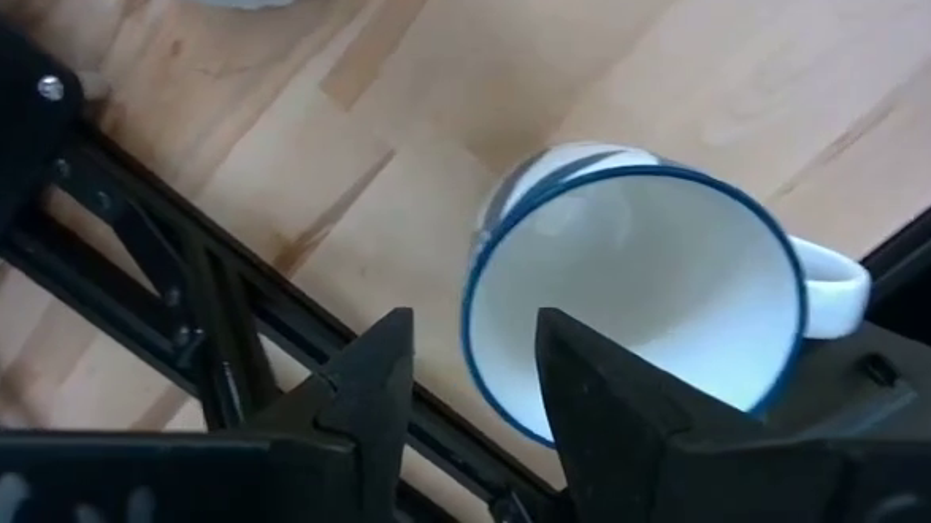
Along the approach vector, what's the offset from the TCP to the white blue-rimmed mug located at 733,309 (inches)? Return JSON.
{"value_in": 1.2}
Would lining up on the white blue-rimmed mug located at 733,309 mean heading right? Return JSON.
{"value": true}
